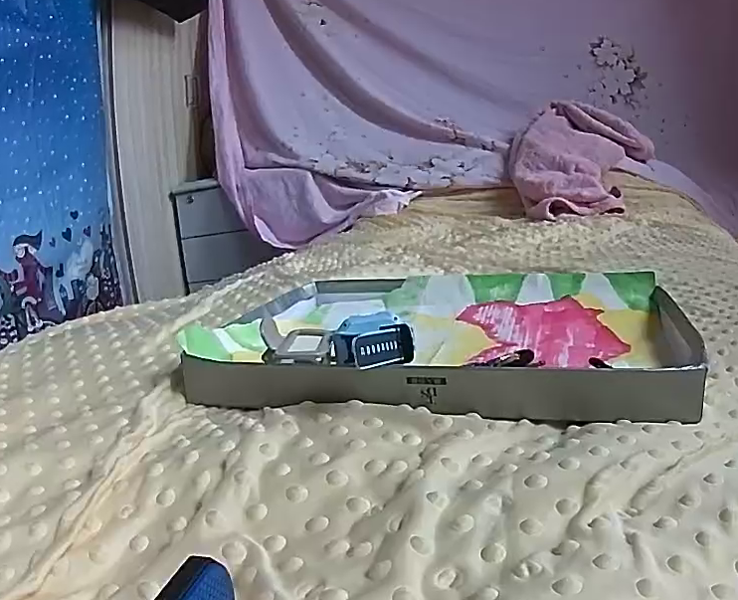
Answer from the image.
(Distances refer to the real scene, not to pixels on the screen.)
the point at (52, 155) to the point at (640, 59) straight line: 157 cm
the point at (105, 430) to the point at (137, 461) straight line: 6 cm
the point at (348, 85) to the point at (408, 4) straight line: 35 cm
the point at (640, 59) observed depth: 161 cm
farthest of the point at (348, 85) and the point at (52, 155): the point at (348, 85)
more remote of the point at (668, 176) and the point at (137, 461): the point at (668, 176)
